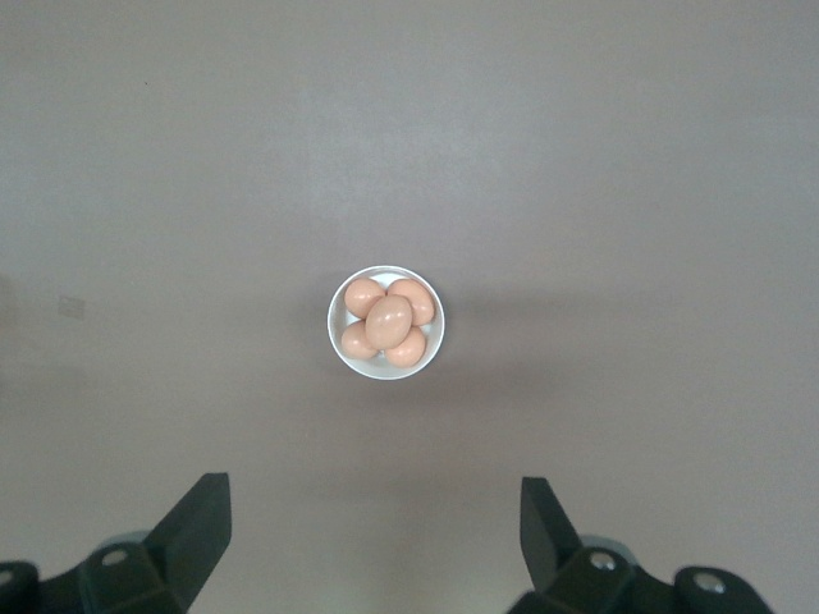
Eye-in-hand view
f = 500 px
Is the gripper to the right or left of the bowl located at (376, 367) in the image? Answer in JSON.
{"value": "right"}
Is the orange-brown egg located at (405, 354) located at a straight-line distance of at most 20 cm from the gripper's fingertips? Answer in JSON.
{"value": false}
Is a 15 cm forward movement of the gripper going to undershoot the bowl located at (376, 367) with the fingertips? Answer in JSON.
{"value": true}
